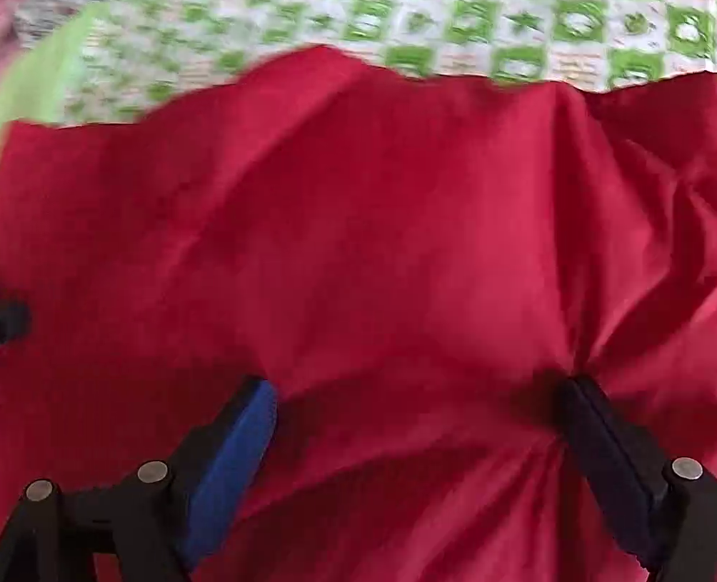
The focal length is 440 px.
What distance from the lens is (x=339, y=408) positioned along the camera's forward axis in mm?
107

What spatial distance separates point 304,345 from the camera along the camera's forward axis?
0.116m

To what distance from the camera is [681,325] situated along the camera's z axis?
9.2cm

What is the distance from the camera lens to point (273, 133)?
0.146 m

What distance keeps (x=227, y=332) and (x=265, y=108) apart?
0.263ft

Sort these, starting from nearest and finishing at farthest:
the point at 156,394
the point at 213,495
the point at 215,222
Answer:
the point at 213,495 → the point at 156,394 → the point at 215,222

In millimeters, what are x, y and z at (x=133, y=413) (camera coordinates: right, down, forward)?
(-69, 38, 118)

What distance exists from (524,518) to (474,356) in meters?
0.043

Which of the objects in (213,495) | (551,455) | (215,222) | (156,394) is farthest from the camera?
(215,222)

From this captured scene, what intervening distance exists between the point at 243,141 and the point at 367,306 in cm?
7.8

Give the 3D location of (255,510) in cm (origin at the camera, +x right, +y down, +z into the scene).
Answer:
(-2.8, 5.7, 10.3)

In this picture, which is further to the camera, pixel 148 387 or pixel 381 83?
pixel 381 83

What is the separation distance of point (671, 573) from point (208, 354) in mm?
120

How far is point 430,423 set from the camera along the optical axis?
0.333 feet

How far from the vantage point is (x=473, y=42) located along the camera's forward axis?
0.863ft

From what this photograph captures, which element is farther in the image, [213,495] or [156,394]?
[156,394]

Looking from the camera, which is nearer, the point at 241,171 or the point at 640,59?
the point at 241,171

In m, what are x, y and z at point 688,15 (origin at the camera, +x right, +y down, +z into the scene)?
(0.218, -0.187, 0.191)

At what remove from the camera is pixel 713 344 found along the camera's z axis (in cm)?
8.9

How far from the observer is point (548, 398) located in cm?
10.1

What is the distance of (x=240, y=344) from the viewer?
120 millimetres

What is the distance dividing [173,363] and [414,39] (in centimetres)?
27.3

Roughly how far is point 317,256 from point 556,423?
78 mm
